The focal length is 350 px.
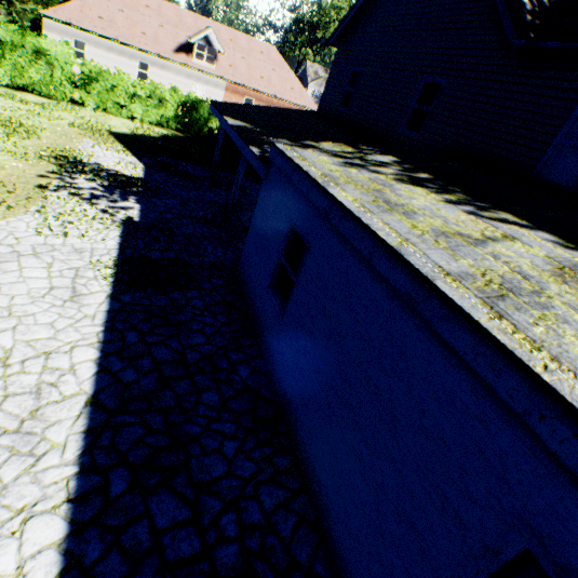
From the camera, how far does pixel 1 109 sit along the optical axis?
1410 cm

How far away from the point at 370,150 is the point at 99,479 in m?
7.53

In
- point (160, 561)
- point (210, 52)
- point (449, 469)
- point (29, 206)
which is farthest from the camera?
point (210, 52)

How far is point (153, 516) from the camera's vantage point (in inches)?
156

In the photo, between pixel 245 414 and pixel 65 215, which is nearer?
pixel 245 414

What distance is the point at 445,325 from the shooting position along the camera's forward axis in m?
3.00

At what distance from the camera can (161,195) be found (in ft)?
39.3

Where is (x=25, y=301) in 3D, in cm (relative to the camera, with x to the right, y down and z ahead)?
(-457, 21, 591)

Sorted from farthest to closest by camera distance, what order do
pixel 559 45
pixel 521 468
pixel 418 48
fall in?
1. pixel 418 48
2. pixel 559 45
3. pixel 521 468

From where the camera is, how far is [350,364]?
4242 mm

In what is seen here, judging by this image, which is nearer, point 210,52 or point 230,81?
point 230,81

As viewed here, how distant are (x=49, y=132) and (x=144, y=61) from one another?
70.9 ft

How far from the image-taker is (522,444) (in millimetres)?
2433

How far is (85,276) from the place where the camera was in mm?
7002

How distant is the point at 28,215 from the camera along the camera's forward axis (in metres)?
8.16

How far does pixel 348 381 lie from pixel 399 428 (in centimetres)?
91

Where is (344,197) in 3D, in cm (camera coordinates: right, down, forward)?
(74, -125, 466)

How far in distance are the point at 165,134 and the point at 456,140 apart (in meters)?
16.8

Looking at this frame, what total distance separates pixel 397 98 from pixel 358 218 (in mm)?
9663

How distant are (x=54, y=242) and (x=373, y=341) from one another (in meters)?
7.41

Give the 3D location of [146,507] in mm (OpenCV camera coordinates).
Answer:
(-1631, 2480, 4007)

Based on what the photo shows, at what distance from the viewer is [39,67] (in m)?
17.1

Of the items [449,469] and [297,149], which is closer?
[449,469]
